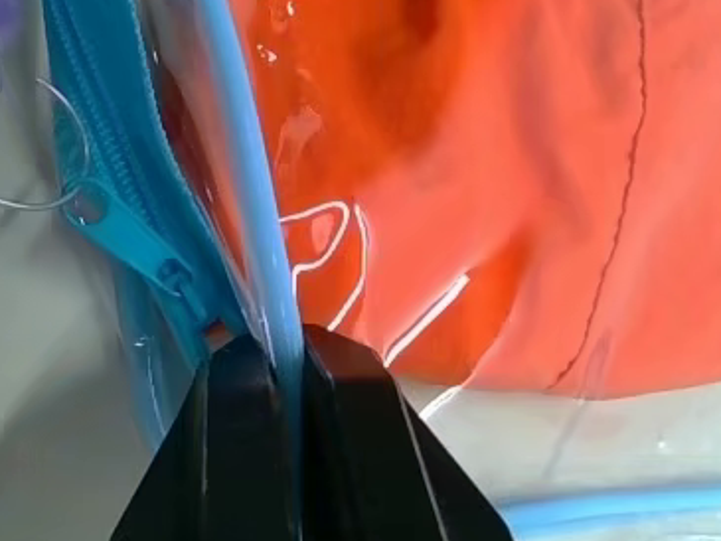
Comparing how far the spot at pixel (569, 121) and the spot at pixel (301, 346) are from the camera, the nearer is the spot at pixel (301, 346).
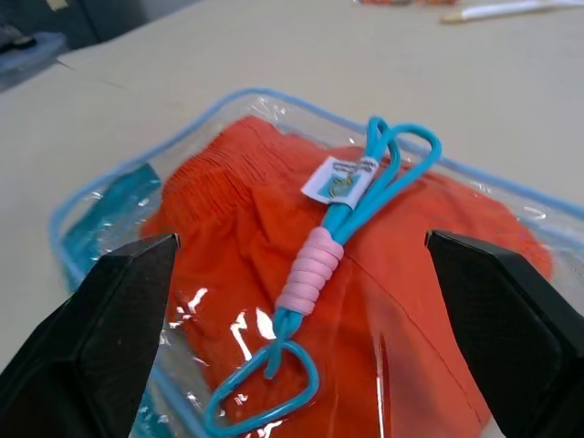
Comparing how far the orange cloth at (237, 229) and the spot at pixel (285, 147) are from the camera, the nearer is the orange cloth at (237, 229).
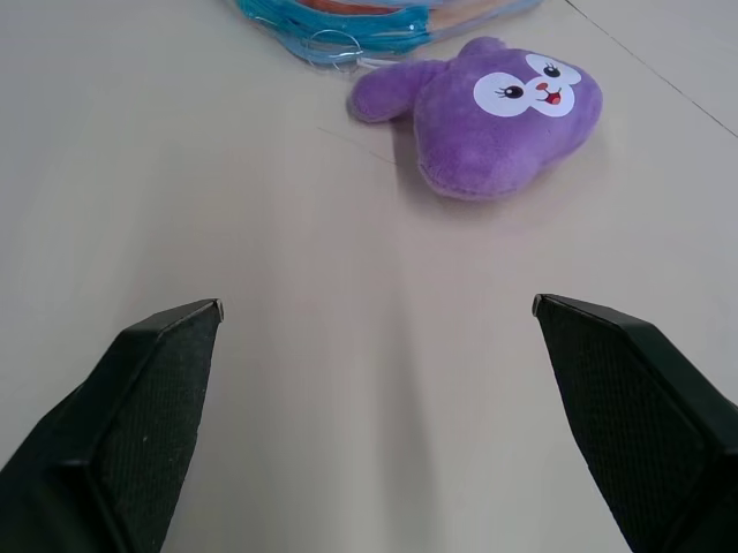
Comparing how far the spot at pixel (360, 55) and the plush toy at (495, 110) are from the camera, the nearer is the plush toy at (495, 110).
